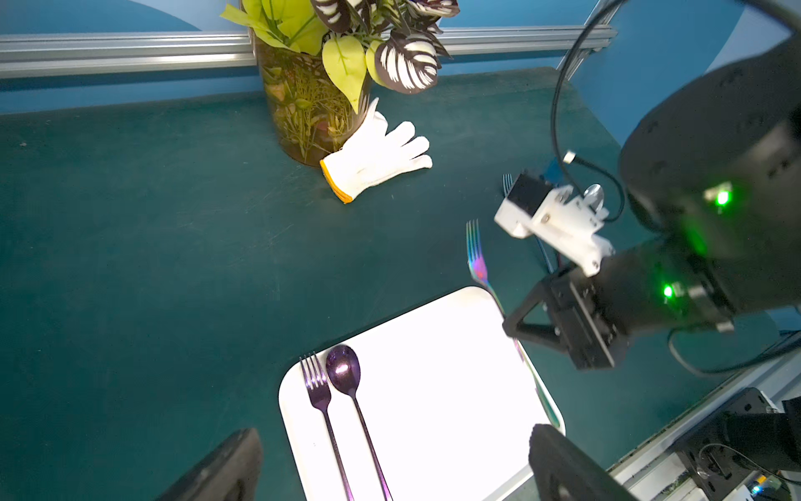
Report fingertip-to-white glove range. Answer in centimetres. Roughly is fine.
Roughly 41 centimeters.
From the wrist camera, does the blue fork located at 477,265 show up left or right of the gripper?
Right.
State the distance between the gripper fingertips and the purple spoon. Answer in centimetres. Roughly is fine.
Roughly 24 centimeters.
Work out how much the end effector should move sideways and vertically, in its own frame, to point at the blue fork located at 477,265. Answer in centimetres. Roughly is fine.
12 centimeters right / 10 centimeters down.
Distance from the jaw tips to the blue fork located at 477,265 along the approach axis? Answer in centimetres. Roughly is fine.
Roughly 32 centimeters.
